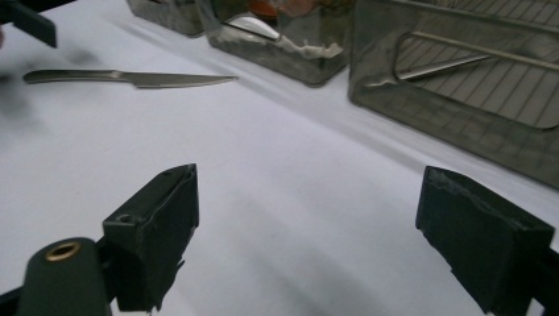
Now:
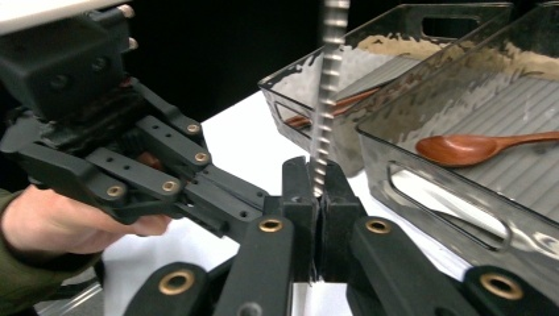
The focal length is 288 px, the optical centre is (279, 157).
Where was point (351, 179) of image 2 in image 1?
[195, 39]
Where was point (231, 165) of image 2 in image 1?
[78, 41]
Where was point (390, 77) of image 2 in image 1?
out of view
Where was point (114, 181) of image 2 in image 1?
out of view
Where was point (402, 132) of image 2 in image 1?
out of view
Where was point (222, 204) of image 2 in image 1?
out of view
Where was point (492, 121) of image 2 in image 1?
out of view
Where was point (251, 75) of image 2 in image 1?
out of view
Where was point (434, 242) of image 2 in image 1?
[251, 65]
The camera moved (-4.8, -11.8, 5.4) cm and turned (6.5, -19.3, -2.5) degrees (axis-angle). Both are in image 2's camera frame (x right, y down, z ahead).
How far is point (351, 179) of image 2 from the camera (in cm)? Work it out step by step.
Same point in image 1: (195, 39)
Lens distortion: small
With the camera's turn undone = (195, 39) rotated by (-6.5, 19.3, 2.5) degrees = (300, 78)
Parallax in y = 78 - 179 = -101 px
Pixels from centre = 78 - 157 = -79 px
Depth = (focal length * move down - pixels from centre * move ahead) / parallax = (288 * (-11.8) - (-79) * 5.4) / (-101) = (-3398.4 - (-426.6)) / (-101) = -2971.8 / (-101) = 29.4 cm
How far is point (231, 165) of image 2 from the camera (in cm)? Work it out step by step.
Same point in image 1: (78, 41)
Lens distortion: small
With the camera's turn undone = (78, 41) rotated by (-6.5, 19.3, 2.5) degrees = (206, 86)
Parallax in y = 86 - 165 = -79 px
Pixels from centre = 86 - 157 = -71 px
Depth = (focal length * move down - pixels from centre * move ahead) / parallax = (288 * (-11.8) - (-71) * 5.4) / (-79) = (-3398.4 - (-383.4)) / (-79) = -3015 / (-79) = 38.2 cm
